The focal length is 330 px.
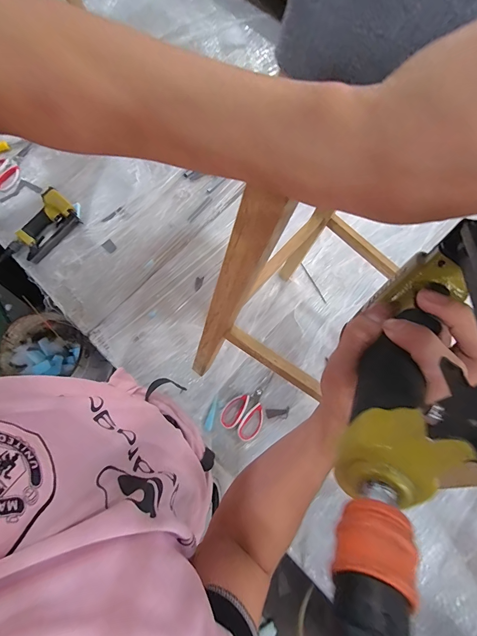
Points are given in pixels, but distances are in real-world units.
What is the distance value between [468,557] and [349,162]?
958 mm

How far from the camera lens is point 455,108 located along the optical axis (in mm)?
134

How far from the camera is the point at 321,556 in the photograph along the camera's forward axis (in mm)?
736

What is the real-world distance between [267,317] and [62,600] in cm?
73.0

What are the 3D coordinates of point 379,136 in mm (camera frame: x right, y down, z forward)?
(63, -81, 145)

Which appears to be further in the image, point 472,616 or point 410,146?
point 472,616

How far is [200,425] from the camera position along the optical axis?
2.641 ft

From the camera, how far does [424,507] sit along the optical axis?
2.475 feet

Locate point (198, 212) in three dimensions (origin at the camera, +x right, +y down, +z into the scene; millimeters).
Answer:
(-117, -307, 950)

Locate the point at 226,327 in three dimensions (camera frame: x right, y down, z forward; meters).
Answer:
(-0.019, 0.014, 0.506)

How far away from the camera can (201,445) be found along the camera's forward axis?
1.934 feet

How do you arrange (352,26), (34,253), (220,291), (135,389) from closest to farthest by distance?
(352,26), (220,291), (135,389), (34,253)

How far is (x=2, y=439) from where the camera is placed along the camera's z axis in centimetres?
20.0

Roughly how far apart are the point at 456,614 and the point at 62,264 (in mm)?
1240

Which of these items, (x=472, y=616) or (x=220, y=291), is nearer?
(x=220, y=291)

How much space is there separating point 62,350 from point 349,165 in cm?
127.8

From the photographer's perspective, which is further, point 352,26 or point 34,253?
point 34,253

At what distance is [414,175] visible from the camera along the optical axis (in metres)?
0.149

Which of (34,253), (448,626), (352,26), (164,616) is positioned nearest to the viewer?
(352,26)

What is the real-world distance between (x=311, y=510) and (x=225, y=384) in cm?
35.1

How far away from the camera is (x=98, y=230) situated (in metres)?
0.928

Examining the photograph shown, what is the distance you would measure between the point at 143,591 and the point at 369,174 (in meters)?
0.286

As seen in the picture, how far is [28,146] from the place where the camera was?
3.276 feet
